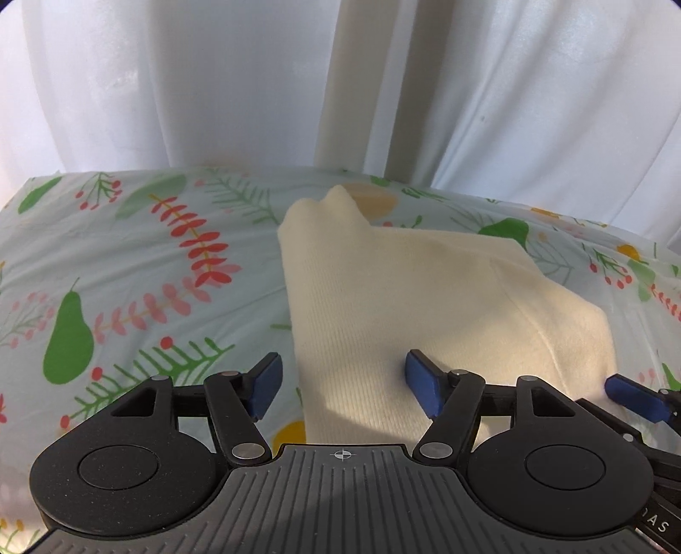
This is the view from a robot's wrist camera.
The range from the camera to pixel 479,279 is 7.9 inches.
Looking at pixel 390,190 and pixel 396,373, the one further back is pixel 390,190.
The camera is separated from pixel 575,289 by 10.7 inches.
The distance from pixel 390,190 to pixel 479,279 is 6.2 inches.
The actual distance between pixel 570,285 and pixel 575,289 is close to 0.3 inches.
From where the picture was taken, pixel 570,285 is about 10.8 inches away.
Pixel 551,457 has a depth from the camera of 2.0 inches.
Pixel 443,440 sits 2.5 inches from the camera.
